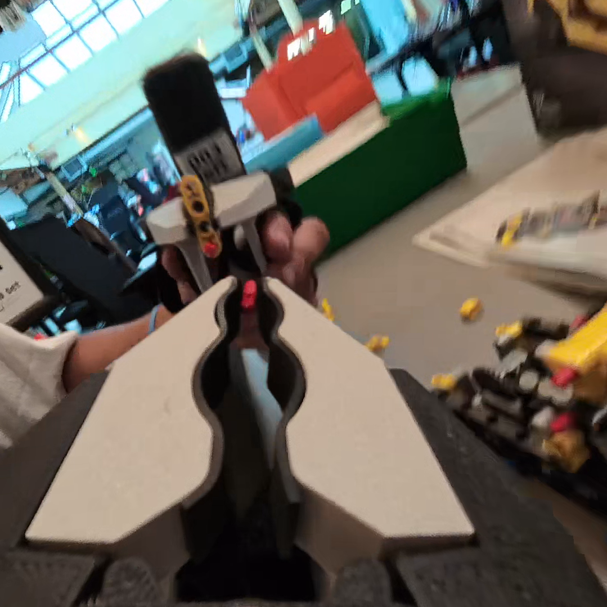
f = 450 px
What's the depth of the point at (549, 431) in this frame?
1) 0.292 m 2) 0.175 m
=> 2
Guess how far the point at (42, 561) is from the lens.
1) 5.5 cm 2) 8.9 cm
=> 1
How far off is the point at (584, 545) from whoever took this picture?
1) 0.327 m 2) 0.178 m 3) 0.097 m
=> 2
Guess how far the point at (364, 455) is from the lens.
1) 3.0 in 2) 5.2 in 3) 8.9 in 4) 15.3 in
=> 1
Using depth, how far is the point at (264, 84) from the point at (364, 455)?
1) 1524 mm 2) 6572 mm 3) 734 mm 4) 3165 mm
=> 1
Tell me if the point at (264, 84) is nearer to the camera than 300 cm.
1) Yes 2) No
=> 1
